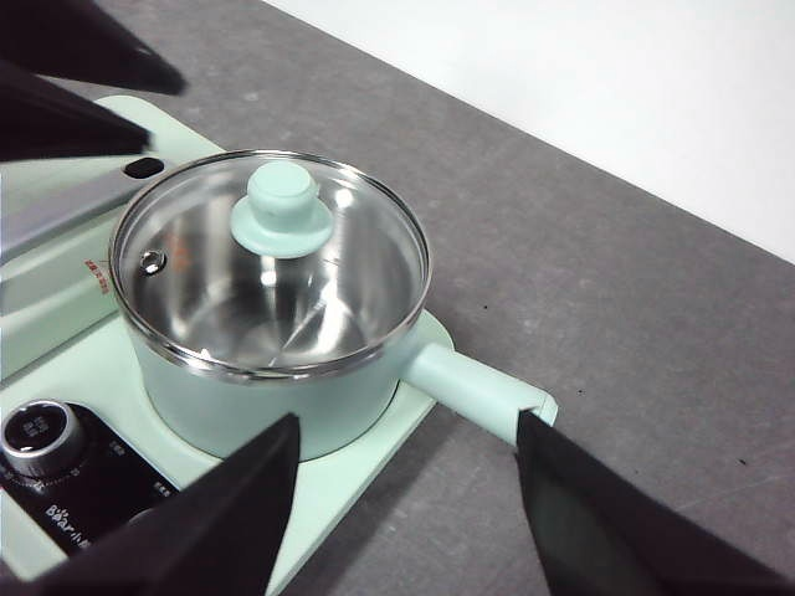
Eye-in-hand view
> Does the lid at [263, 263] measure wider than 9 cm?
Yes
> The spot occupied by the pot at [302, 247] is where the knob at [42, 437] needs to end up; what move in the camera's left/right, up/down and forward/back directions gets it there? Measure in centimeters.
Right: 12.5 cm, up: 9.1 cm and back: 0.3 cm
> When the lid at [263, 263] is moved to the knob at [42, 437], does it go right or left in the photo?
Left
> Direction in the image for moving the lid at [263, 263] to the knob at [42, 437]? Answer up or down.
Down
